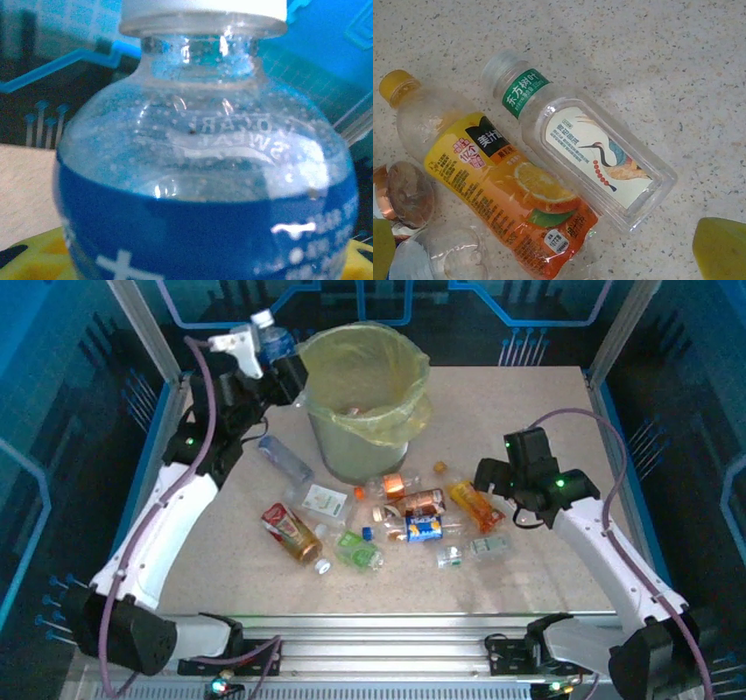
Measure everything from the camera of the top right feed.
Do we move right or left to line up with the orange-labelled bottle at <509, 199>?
left

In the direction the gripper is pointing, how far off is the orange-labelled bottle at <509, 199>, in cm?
9.1

